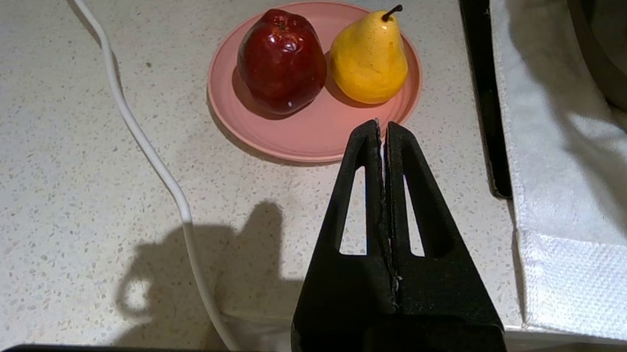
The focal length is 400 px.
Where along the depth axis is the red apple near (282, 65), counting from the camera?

The red apple near (282, 65) sits about 31.5 centimeters away.

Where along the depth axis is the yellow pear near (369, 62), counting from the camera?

The yellow pear near (369, 62) sits about 33.3 centimeters away.

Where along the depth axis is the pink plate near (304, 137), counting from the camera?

The pink plate near (304, 137) sits about 35.7 centimeters away.

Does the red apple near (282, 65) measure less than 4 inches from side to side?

Yes

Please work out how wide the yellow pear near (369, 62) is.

Looks like 6.4 centimeters.

